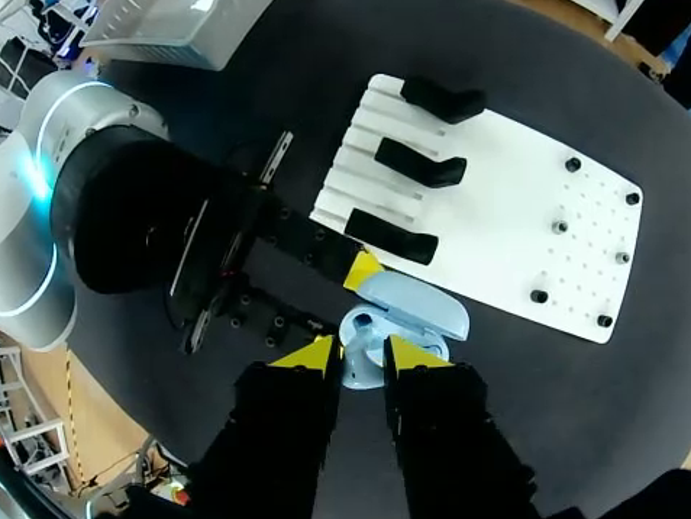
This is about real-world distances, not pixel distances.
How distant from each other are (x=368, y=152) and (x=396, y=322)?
0.528ft

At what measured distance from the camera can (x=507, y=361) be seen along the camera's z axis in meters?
0.222

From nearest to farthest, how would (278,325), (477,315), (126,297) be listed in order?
(278,325) → (477,315) → (126,297)

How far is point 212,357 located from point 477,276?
252 mm

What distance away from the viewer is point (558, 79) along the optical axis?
21.3cm

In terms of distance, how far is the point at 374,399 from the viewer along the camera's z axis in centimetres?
24.3

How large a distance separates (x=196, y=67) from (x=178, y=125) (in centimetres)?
7.9

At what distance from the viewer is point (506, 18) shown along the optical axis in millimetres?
224

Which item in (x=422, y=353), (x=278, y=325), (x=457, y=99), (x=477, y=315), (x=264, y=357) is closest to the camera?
(x=422, y=353)

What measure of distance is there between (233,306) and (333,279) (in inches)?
2.20

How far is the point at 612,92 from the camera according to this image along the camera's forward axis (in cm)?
19.9

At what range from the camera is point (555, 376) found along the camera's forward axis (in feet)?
0.697

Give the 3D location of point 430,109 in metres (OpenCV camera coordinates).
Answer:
(0.067, -0.118, 0.215)

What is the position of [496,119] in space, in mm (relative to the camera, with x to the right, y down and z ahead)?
(129, -119, 221)

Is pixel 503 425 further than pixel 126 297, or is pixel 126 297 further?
pixel 126 297

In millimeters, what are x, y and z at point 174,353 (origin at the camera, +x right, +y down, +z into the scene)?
(-183, 103, 281)

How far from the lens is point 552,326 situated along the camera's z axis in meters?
0.211

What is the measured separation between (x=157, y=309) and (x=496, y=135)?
0.374 meters

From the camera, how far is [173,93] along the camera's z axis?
11.53 inches

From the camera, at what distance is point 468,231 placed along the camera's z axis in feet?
0.741

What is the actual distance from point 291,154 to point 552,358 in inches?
11.66

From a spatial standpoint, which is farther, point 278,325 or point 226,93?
point 226,93
